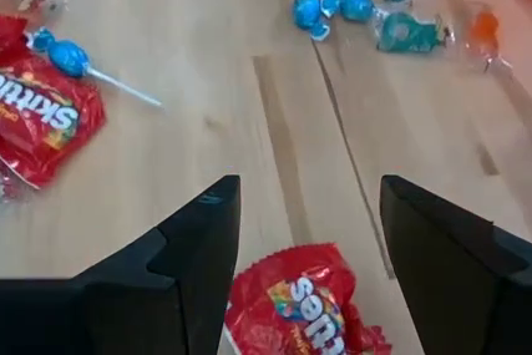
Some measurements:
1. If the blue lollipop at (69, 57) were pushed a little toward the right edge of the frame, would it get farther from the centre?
No
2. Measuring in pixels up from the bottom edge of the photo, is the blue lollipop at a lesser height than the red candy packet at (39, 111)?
No
